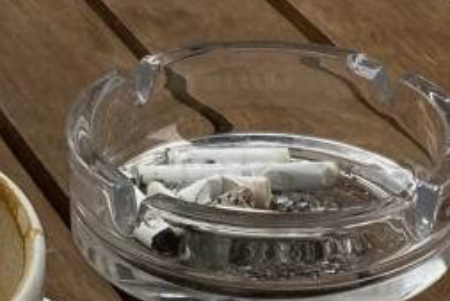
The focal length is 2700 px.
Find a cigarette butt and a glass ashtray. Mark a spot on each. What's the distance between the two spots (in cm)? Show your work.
Cigarette butt: at (226, 154), depth ≈ 72.4 cm
Glass ashtray: at (267, 180), depth ≈ 70.4 cm
Offset across the image ≈ 1.3 cm
Depth offset = 72.4 − 70.4 = 2.0 cm
Straight-line distance = √(offset across the image² + depth offset²) = √(1.3² + 2.0²) = 2.4 cm
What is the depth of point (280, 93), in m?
0.751
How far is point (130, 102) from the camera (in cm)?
74.2
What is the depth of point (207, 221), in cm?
68.0
